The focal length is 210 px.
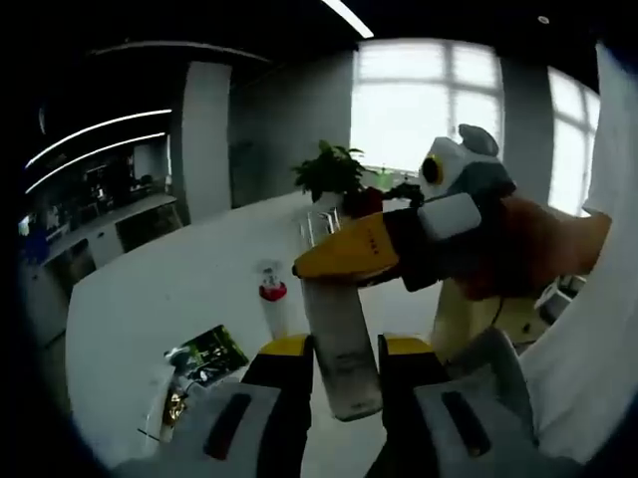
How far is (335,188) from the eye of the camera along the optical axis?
962 millimetres

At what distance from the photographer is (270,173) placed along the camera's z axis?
2.845m

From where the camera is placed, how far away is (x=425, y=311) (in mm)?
436

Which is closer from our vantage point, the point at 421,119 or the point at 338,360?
the point at 338,360

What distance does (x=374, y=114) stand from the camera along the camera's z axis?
1981 millimetres

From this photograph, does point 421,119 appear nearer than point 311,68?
Yes

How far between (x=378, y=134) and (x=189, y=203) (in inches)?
95.56

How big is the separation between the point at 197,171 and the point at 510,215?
293.3 centimetres

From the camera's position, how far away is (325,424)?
0.707 feet

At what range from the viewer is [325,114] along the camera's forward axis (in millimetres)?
2195

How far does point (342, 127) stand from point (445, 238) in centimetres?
250.3

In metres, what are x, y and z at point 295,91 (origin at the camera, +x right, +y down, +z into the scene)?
(-0.595, -2.058, 2.214)

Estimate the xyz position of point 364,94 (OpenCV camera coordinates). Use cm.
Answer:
(27.1, -170.7, 192.2)

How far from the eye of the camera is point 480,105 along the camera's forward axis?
1.415 metres

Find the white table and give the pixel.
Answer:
(151, 299)

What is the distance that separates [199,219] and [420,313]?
284.5 centimetres

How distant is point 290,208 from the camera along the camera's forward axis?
118.0 centimetres

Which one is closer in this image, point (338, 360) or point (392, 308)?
point (338, 360)
